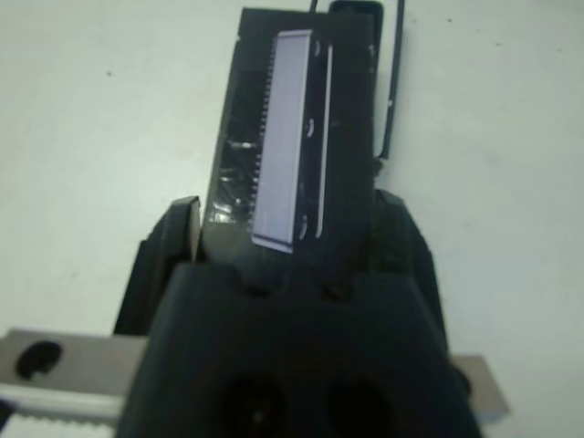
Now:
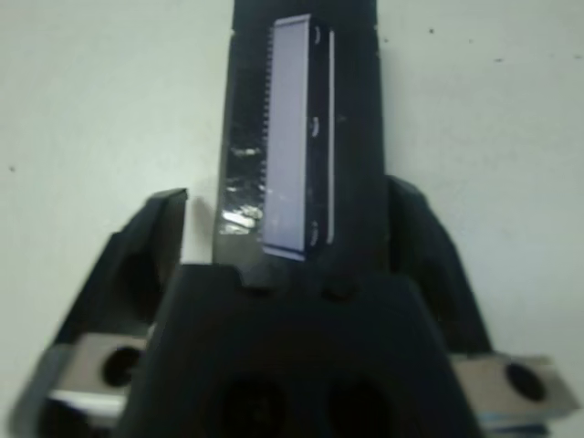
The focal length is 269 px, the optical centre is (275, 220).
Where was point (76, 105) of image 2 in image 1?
[190, 46]
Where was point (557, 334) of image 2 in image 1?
[531, 232]
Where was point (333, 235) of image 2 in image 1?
moved
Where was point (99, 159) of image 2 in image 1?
[200, 80]
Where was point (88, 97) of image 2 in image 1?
[200, 42]
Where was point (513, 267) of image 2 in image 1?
[496, 181]
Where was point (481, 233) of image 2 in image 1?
[473, 155]
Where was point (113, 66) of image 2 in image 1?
[221, 26]
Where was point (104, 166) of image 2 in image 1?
[204, 85]
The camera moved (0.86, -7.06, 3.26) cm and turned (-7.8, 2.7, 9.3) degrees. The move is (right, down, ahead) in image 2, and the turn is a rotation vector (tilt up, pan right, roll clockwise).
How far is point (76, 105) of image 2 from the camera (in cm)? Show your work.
Same point in image 1: (190, 46)
Lens distortion: small
Corrected for the turn = (190, 46) rotated by (7.8, -2.7, -9.3) degrees = (132, 5)
Shift in y = 5 - 105 = -100 px
Pixels from centre = 5 - 220 = -215 px
Depth = (focal length * move down - pixels from centre * move ahead) / shift = (269 * (-7.06) - (-215) * 3.26) / (-100) = (-1899.14 - (-700.9)) / (-100) = -1198.24 / (-100) = 12.0 cm
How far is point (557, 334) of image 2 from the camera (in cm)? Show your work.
Same point in image 1: (531, 232)
Lens distortion: too large to triangulate
Depth by eye: about 9.2 cm
